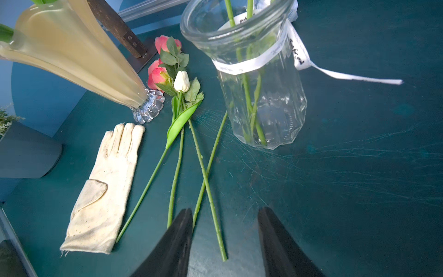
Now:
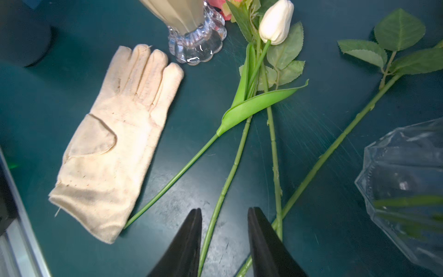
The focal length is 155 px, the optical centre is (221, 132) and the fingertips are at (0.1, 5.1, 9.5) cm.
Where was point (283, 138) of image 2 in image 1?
[202, 132]
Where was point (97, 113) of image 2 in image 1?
[94, 176]
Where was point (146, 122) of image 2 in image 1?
[125, 164]
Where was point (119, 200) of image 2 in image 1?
[111, 222]
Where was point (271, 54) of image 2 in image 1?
[187, 96]
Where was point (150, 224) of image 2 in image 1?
[135, 226]
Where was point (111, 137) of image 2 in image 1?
[103, 185]
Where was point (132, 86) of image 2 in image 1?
[115, 148]
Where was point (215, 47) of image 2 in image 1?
[159, 107]
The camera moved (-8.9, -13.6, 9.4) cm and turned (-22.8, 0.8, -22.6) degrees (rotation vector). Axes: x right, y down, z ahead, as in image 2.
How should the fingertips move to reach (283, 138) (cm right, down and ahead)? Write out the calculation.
Same point in image 1: (202, 132)
Lens distortion: small
Without the rotation = (202, 132) rotated by (22.8, -0.8, 22.6) degrees = (212, 60)
Parallax in y = 60 - 138 = -78 px
Pixels from centre = 60 - 132 = -72 px
Depth = (focal length × move down - pixels from centre × move ahead) / parallax = (155 × (-13.6) - (-72) × 9.4) / (-78) = (-2108 - (-676.8)) / (-78) = -1431.2 / (-78) = 18.3 cm
Right of the camera = (x - centre x) × depth / focal length = (283 - 221) × 18.3 / 155 = 7.3 cm
Down from the camera = (y - centre y) × depth / focal length = (138 - 132) × 18.3 / 155 = 0.7 cm
Offset = (right, down, depth) - fingertips = (7.3, 0.7, 18.3) - (0.1, 5.1, 9.5) = (7.2, -4.4, 8.8) cm
Would the fingertips close on that exact spot? no
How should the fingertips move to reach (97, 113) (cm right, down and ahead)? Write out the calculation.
Same point in image 1: (94, 176)
Lens distortion: small, but non-square pixels can throw off triangulation
Depth ≈ 24.4 cm
Right of the camera ≈ -19.4 cm
Down from the camera ≈ -2.7 cm
Offset = (right, down, depth) - fingertips = (-19.4, -2.7, 24.4) - (0.1, 5.1, 9.5) = (-19.5, -7.8, 14.9) cm
Would the fingertips close on that exact spot? no
